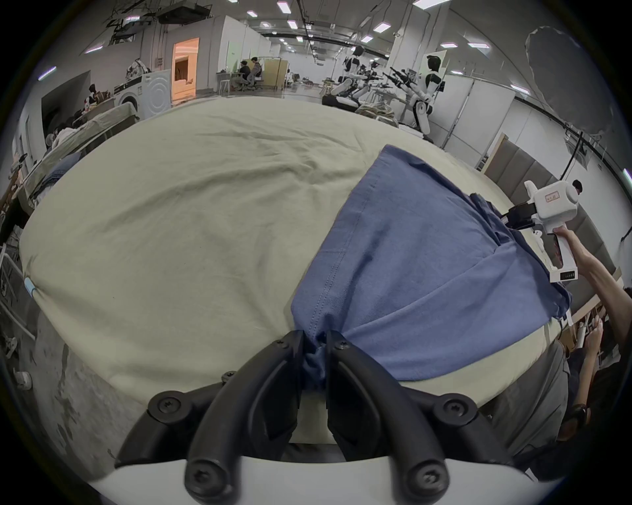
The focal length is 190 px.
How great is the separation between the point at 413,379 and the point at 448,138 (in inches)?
154.63

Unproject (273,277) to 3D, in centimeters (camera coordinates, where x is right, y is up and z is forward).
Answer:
(-3.0, -1.7, 12.6)

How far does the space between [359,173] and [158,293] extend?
0.272 m

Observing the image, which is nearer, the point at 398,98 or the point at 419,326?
the point at 419,326

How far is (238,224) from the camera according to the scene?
0.145 meters

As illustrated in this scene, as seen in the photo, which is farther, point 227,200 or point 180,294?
point 227,200

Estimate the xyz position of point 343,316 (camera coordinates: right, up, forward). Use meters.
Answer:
(0.019, -0.044, 0.123)

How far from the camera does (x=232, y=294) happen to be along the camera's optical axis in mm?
110

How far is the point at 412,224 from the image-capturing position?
0.717 ft

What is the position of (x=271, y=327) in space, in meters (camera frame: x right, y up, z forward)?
(-0.027, -0.045, 0.105)

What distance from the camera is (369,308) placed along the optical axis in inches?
5.09

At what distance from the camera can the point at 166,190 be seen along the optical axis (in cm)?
15.6

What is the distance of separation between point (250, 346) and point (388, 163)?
34.7 cm

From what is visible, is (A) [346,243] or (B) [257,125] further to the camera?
(B) [257,125]

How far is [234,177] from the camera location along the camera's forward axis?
18.7cm

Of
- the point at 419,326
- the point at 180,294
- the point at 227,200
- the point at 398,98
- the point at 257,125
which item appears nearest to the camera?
the point at 180,294

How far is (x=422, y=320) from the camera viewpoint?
143mm

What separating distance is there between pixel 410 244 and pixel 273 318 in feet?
0.546

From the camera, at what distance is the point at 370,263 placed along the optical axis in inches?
6.21

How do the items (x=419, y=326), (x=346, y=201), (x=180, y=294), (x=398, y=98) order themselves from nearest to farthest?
(x=180, y=294) < (x=419, y=326) < (x=346, y=201) < (x=398, y=98)

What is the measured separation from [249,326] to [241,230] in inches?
2.98

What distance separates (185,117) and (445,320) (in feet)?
2.480

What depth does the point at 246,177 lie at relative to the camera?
0.191 m
